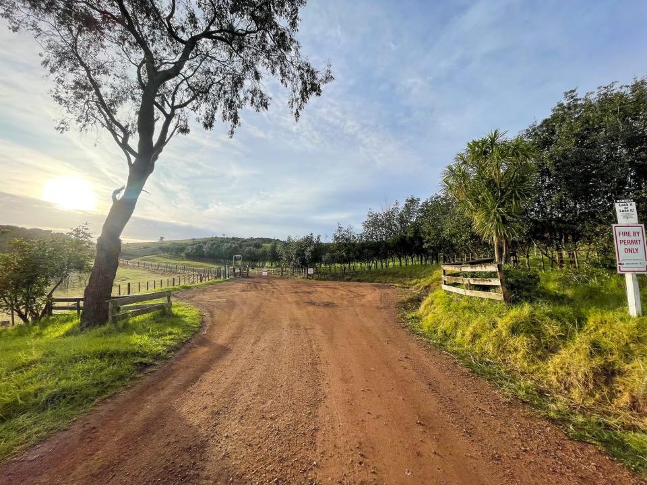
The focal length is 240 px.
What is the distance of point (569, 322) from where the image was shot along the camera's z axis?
15.8 feet

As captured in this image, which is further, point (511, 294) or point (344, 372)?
point (511, 294)

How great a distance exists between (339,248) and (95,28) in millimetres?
28425

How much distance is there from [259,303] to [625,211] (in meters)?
12.3

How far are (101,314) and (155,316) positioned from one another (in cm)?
139

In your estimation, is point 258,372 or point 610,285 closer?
point 258,372

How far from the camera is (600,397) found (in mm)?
3449

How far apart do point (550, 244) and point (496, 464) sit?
13.5m

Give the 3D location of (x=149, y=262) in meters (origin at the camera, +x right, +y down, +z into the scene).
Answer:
(-43.31, 4.94, 60.16)

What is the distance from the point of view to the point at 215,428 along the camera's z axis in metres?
3.02

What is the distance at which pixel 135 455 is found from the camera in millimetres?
2600

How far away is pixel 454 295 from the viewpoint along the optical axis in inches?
335

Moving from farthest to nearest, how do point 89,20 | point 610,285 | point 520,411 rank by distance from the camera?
point 89,20, point 610,285, point 520,411

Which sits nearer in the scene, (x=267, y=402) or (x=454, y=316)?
(x=267, y=402)

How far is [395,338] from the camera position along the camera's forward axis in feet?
21.2

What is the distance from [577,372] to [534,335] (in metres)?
1.07

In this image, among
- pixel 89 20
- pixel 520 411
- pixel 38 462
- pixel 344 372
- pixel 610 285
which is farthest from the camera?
pixel 89 20

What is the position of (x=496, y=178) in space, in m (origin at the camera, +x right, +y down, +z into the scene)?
(6.59, -2.43, 9.22)

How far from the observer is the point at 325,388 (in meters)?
3.99

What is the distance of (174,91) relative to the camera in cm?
966

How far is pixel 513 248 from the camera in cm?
1359

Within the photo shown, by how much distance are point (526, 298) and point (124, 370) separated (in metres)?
9.14

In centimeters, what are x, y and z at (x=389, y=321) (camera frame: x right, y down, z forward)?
(220, 265, 811)
